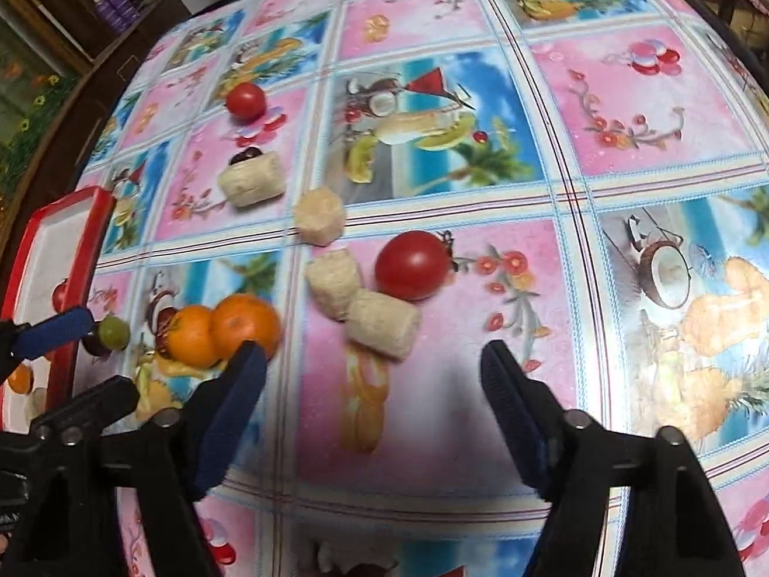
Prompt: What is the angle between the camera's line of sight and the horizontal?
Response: About 65°.

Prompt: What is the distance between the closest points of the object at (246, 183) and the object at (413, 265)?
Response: About 8.9 centimetres.

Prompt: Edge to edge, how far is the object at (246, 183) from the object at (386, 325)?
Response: About 9.4 centimetres.

